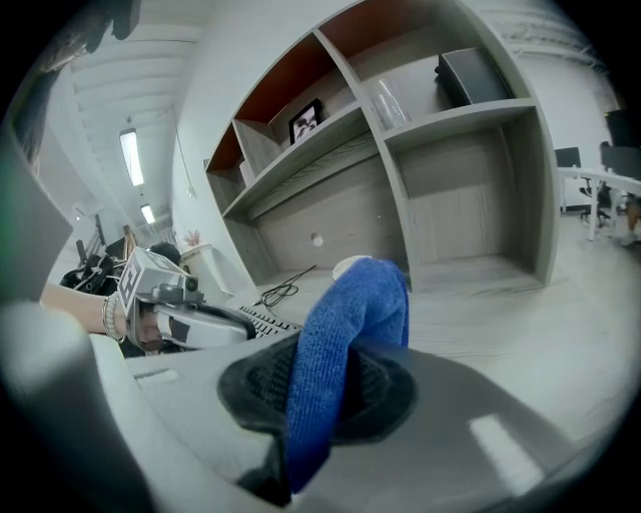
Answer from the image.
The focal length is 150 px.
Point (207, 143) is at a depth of 0.721 m.
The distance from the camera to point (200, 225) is 1.405 m.
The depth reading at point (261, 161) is 0.372 m.
